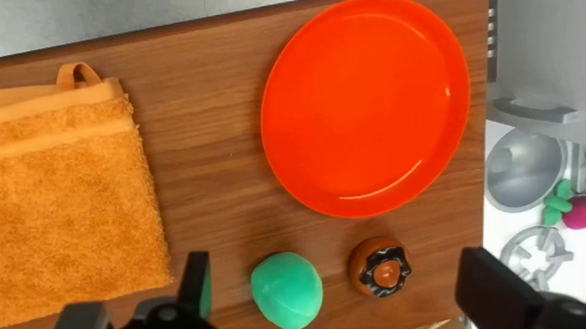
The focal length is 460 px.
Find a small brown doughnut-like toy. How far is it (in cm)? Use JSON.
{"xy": [379, 267], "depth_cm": 44.2}
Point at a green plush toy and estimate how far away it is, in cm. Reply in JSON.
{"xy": [287, 292], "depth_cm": 39.3}
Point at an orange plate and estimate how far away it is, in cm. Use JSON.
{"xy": [363, 105], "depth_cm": 40.0}
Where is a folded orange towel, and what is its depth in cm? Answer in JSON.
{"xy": [43, 211], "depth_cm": 35.7}
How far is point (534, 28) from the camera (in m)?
0.58
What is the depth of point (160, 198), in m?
0.40
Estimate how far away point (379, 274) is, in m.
0.45
